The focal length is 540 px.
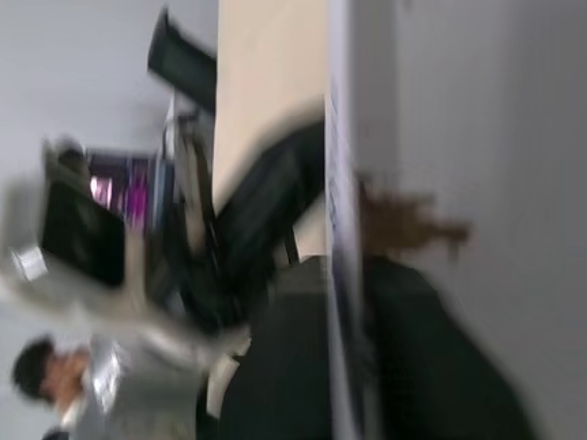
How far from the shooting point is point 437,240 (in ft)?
0.35

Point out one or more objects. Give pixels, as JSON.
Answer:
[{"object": "person", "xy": [60, 375]}]

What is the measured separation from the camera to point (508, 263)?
0.11m

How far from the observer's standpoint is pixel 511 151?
11.1 centimetres

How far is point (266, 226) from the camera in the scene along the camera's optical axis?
0.596ft

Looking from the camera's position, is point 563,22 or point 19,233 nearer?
point 563,22

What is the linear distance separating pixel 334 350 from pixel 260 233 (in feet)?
0.38

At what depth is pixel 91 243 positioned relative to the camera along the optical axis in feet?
0.61

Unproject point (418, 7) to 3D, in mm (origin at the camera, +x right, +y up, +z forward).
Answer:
(26, 44, 112)

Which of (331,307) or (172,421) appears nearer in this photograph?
(331,307)

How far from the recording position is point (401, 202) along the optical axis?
10.5 centimetres

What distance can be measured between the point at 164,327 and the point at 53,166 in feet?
0.23

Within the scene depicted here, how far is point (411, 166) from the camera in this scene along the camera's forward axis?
0.11 metres

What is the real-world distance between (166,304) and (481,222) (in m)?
0.13

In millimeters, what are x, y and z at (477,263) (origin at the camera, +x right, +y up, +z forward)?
(37, -9, 108)

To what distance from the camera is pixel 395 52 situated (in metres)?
0.11

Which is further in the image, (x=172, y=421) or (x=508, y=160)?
(x=172, y=421)
